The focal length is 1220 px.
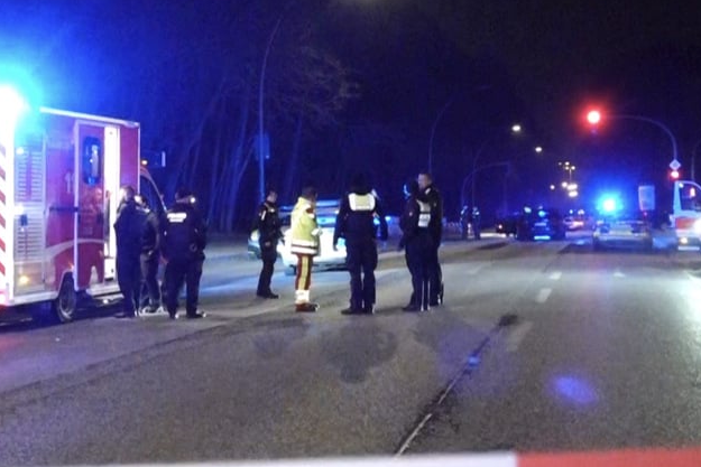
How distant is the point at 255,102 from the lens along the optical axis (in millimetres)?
47996

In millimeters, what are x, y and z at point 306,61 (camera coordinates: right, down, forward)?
(-1468, -5801, 41099)

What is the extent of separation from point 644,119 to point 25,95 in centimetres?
3696

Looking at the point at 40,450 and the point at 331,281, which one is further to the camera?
the point at 331,281

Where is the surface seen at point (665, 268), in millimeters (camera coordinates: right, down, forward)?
(7458, 822, 28710)

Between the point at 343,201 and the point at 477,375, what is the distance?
5.68 m

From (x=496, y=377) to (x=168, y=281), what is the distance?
22.0 ft

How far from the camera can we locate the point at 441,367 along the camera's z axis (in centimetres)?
1148

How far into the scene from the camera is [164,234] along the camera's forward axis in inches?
638

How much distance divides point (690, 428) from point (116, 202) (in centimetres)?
1091

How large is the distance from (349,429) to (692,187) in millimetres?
37055

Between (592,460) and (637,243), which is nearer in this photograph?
(592,460)

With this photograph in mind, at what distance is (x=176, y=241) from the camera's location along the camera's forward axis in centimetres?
1605

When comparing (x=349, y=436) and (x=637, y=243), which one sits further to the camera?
(x=637, y=243)

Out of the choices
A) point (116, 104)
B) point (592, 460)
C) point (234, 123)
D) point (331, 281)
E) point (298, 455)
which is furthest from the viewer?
point (234, 123)

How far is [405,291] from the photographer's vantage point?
20987 mm

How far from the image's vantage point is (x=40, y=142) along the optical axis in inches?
612

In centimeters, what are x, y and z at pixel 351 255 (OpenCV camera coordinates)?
(2, 30, 1622)

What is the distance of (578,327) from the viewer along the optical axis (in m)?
15.1

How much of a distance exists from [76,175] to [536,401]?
8.78 metres

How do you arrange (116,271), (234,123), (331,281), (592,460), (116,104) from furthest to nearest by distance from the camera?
(234,123), (116,104), (331,281), (116,271), (592,460)

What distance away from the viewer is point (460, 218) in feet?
260

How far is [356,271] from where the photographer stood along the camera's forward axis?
16.3 metres
